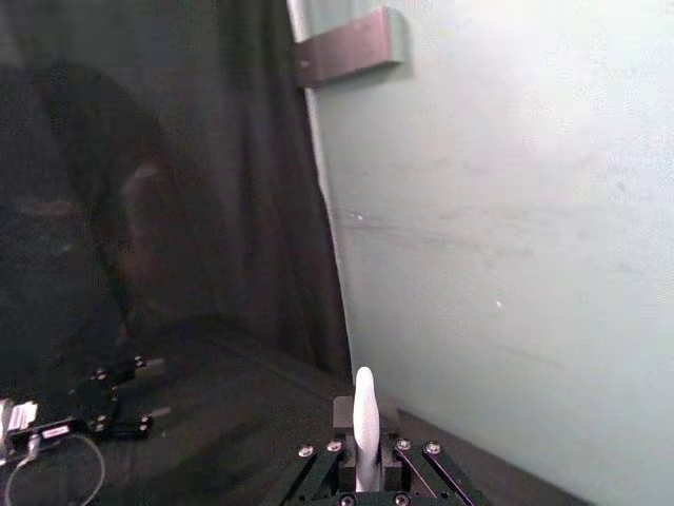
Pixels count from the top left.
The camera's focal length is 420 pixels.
What's the z-distance of the spot at pixel (632, 327) from the camera? approximately 60.6 centimetres
does the spot at pixel (432, 16) exceed 100 centimetres in distance from the camera no
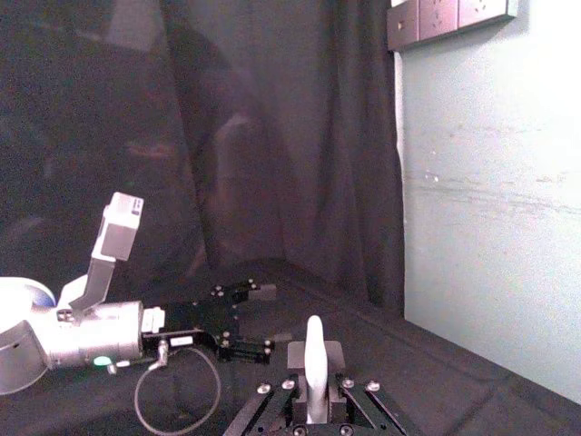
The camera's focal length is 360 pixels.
What's the z-distance of the spot at pixel (316, 173) from the camera? approximately 88.8 centimetres
does the spot at pixel (132, 234) exceed 40 centimetres in distance from the camera no
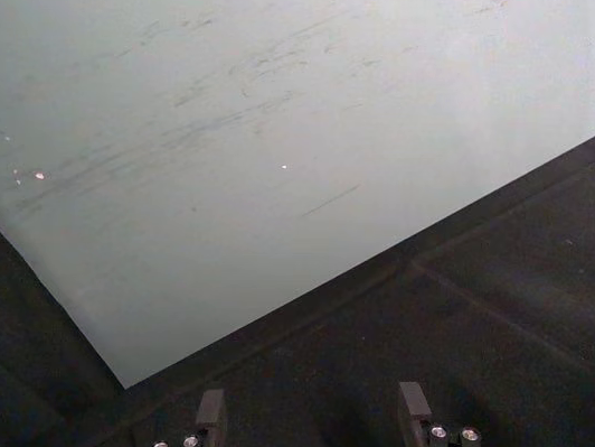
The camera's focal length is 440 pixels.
What's the z-distance of the spot at pixel (433, 84) from the camera? approximately 77.1 centimetres
does the spot at pixel (124, 20) exceed 32 centimetres in distance from the camera yes
